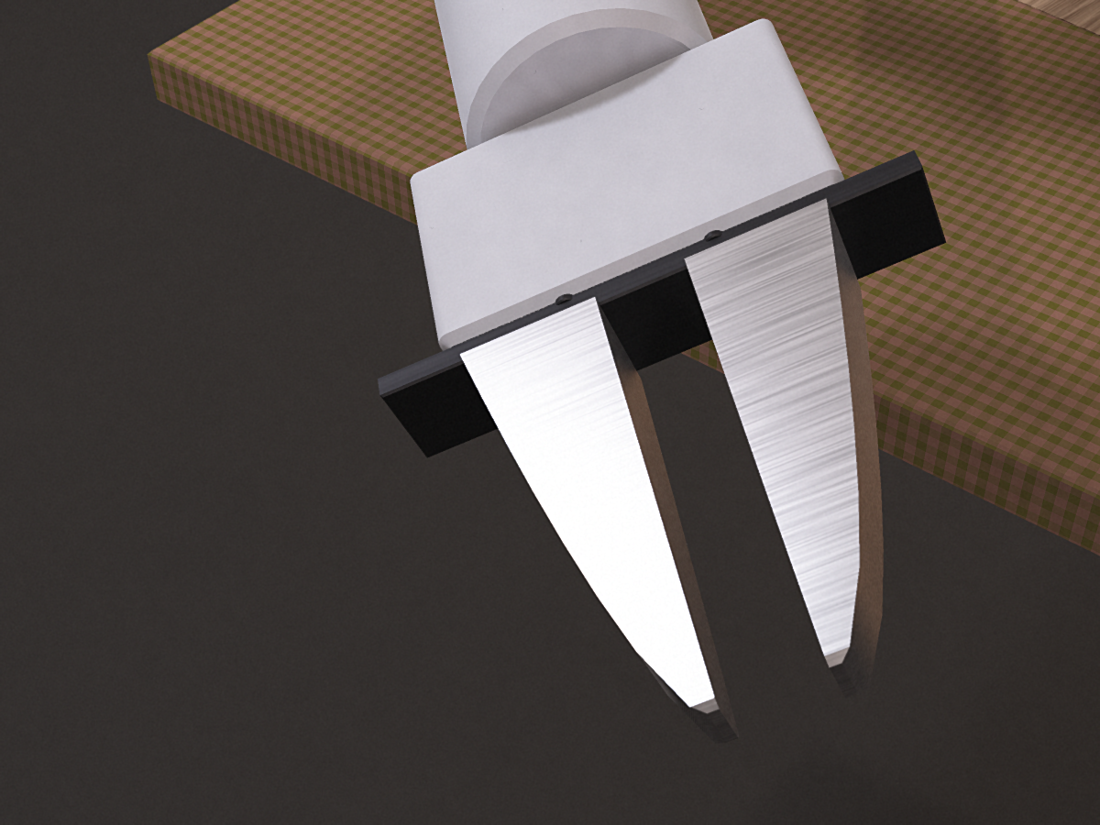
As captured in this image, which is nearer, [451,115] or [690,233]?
[690,233]

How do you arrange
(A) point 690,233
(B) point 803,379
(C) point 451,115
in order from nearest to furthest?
(B) point 803,379 < (A) point 690,233 < (C) point 451,115

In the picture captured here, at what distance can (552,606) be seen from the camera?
4.768 feet

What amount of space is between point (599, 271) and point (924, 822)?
3.402ft

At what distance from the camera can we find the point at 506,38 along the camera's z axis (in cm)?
38.4

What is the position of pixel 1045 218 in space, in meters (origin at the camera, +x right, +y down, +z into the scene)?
(0.205, -0.080, 0.689)

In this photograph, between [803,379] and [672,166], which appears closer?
[803,379]

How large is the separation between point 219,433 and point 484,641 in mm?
373

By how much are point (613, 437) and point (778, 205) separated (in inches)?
2.47

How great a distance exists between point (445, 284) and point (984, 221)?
38.4 cm

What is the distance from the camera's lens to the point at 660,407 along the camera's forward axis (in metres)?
1.632

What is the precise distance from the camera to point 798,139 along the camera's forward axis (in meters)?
0.351

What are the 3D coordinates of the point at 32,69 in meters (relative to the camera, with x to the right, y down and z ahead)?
(-0.655, -0.435, 2.111)

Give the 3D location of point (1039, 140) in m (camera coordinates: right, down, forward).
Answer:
(0.214, -0.119, 0.729)

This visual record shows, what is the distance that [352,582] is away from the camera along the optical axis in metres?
1.479

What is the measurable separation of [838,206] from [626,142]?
0.056m

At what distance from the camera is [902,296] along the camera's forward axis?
2.149 ft

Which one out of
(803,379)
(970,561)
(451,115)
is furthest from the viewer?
(970,561)

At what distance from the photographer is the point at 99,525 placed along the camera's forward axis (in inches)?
60.48

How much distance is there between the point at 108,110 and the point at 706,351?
1539 mm

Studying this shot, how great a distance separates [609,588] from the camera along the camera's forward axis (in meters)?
0.304

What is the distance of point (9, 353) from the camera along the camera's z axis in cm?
171.5
